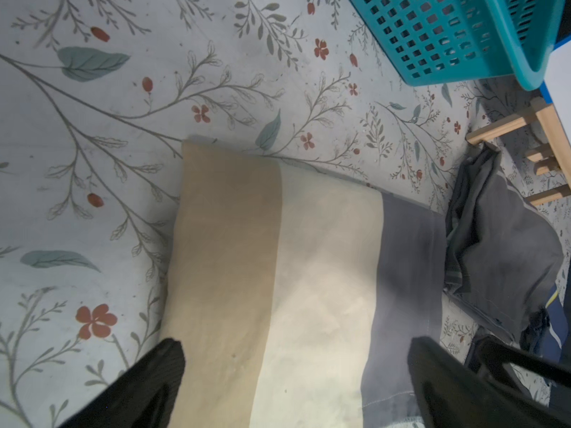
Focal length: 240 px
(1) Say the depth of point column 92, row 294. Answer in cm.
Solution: 13.8 cm
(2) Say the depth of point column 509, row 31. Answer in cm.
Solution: 15.8 cm
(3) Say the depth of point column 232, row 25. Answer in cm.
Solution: 17.3 cm
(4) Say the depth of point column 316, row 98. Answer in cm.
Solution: 20.8 cm
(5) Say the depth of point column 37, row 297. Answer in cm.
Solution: 12.8 cm
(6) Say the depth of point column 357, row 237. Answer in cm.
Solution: 20.1 cm
